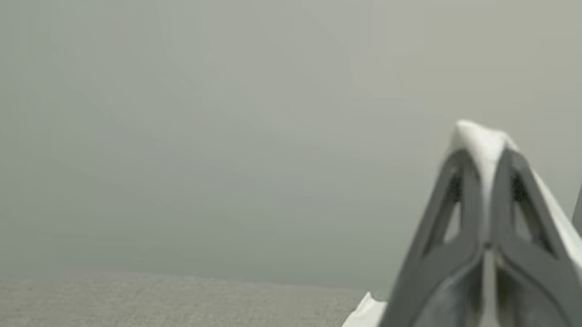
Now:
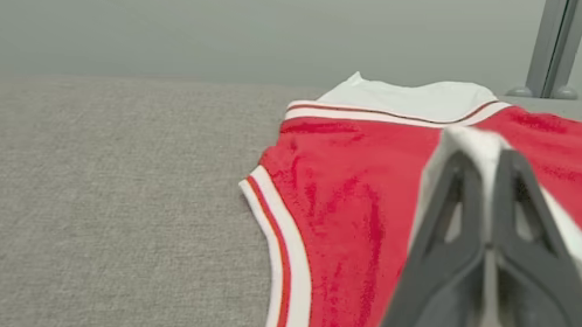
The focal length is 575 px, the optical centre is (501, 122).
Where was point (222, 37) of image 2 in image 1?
[274, 221]
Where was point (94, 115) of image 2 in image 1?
[152, 326]
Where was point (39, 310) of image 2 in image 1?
out of view
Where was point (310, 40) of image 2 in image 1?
[354, 225]
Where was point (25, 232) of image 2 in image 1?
out of view
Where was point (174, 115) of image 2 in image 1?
out of view
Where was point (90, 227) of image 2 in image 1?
out of view
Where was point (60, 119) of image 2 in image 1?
out of view
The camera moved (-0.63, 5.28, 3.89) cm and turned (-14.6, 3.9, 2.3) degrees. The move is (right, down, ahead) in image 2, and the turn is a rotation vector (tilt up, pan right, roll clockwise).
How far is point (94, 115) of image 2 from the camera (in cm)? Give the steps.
Same point in image 1: (152, 326)
Lens distortion: too large to triangulate
Depth ≈ 34.1 cm
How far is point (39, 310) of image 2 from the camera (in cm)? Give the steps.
Same point in image 1: out of view, so can't triangulate
Depth ≈ 21.2 cm
